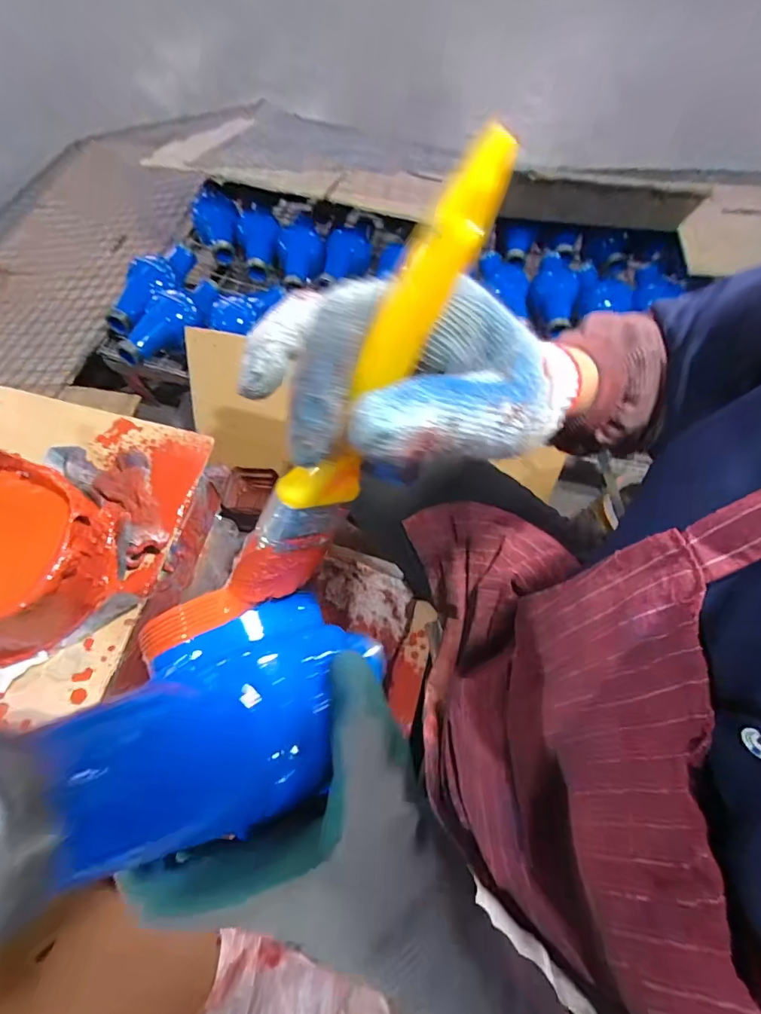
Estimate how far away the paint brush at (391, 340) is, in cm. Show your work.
Edge pixels: (513, 135), (305, 510)
True size parallel to the image plane ≈ 14.7 cm
Size in the image = √((513 − 305)² + (510 − 135)²) = 429 px
Focal length ≈ 450 px
Depth = focal length × true size / size in the image = 450 × 14.7 / 429 = 15.4 cm
